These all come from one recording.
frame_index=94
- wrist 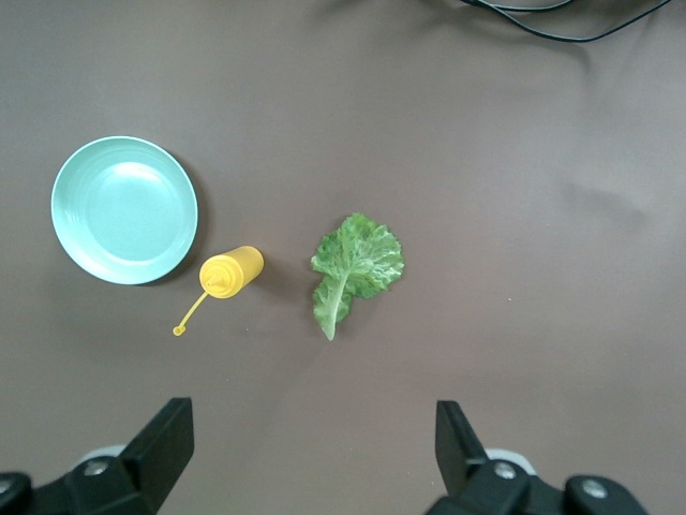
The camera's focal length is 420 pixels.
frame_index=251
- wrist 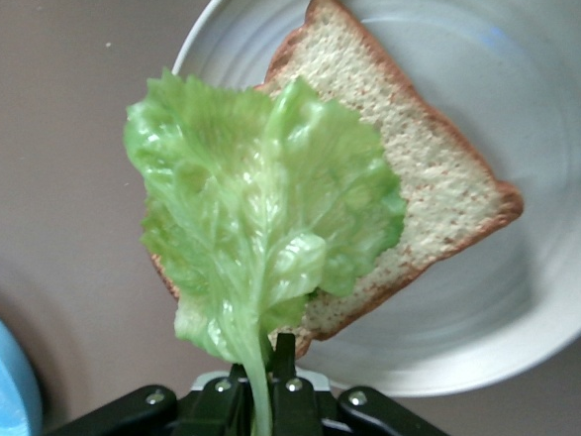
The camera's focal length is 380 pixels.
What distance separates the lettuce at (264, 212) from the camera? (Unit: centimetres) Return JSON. {"result_cm": 12.5}
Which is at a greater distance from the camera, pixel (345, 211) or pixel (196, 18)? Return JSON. {"result": "pixel (196, 18)"}
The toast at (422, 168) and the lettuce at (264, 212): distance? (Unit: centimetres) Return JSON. {"result_cm": 6.9}
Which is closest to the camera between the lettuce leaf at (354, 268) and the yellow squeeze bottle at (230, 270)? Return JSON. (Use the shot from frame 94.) {"result": "yellow squeeze bottle"}
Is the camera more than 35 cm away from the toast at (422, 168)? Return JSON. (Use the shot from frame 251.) {"result": false}
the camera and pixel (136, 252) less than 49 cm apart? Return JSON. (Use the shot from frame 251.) {"result": true}
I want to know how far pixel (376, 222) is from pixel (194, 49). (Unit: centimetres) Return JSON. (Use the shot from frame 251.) {"result_cm": 10.9}
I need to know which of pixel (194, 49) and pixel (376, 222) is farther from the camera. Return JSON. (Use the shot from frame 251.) {"result": "pixel (194, 49)"}
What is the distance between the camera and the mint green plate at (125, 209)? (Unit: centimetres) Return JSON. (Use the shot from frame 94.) {"result_cm": 57.6}
